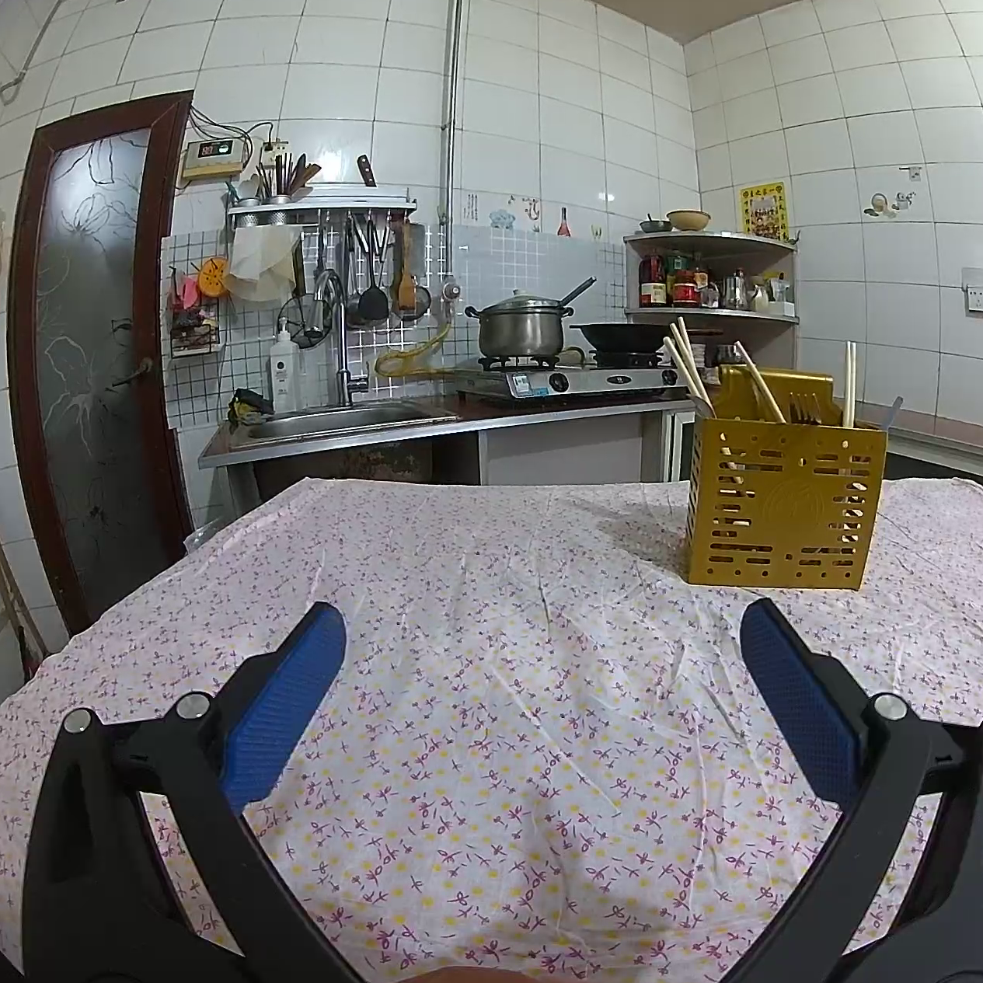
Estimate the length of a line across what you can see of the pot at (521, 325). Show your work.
Real size ≈ 17.8 cm
Edge pixels: (530, 295), (541, 356)
Size in pixels = √((541 − 530)² + (356 − 295)²) = 62 px
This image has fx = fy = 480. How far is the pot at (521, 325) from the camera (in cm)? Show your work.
Distance from the camera = focal length × real size / size in pixels = 480 × 17.8 / 62 = 137.8 cm
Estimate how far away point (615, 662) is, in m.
0.266
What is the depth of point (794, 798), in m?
0.154
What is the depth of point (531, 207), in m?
1.638
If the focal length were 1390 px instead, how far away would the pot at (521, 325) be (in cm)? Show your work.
Distance from the camera = focal length × real size / size in pixels = 1390 × 17.8 / 62 = 399.1 cm
